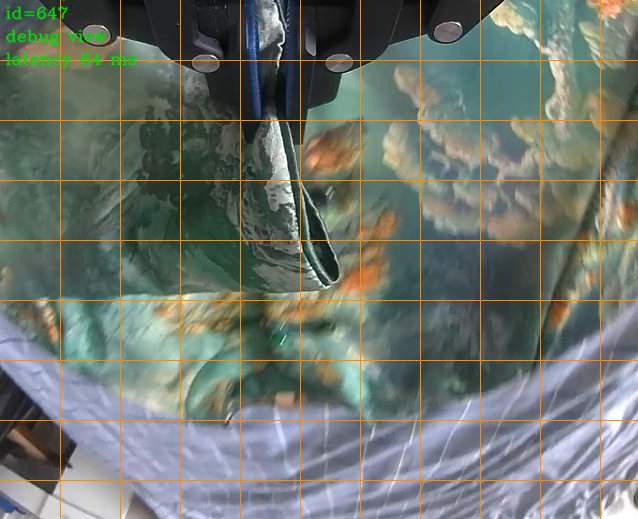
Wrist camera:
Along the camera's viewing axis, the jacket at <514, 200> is 160 millimeters out.
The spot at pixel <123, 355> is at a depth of 224 millimeters.
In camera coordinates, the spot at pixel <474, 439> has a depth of 341 millimeters.
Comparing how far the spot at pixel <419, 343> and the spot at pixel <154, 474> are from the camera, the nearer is the spot at pixel <419, 343>.
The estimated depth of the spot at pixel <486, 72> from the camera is 125 millimeters.
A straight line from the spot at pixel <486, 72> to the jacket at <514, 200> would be 67 millimeters long.
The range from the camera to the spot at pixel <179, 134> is 113 millimeters.
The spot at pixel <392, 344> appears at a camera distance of 222 millimeters.
